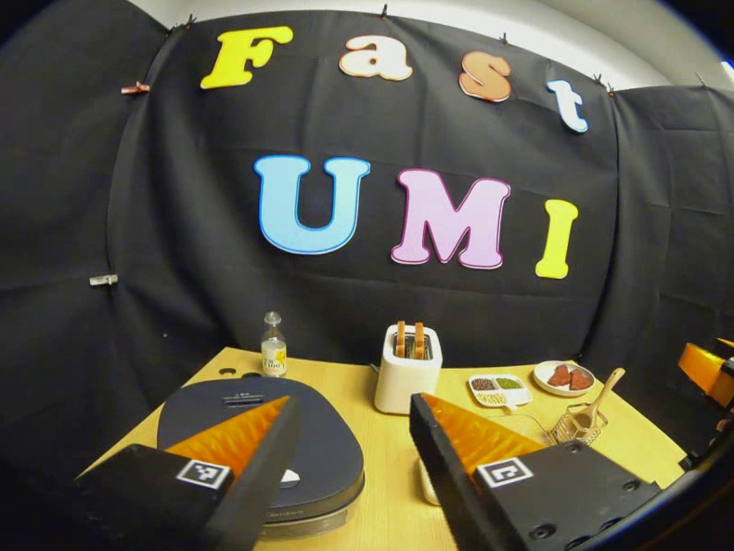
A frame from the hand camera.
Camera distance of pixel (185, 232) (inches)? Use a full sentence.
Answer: The range from the camera to pixel (185, 232) is 29.3 inches.
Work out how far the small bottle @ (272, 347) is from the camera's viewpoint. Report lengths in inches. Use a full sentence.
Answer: In camera coordinates, the small bottle @ (272, 347) has a depth of 25.9 inches.
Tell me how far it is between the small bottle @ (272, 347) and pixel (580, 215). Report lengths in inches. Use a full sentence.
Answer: The small bottle @ (272, 347) and pixel (580, 215) are 42.7 inches apart.
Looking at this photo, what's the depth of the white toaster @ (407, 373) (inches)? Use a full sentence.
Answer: The distance from the camera to the white toaster @ (407, 373) comes out to 21.8 inches.
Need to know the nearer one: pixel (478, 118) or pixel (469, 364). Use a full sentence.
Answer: For pixel (478, 118) versus pixel (469, 364), closer to the camera is pixel (478, 118).
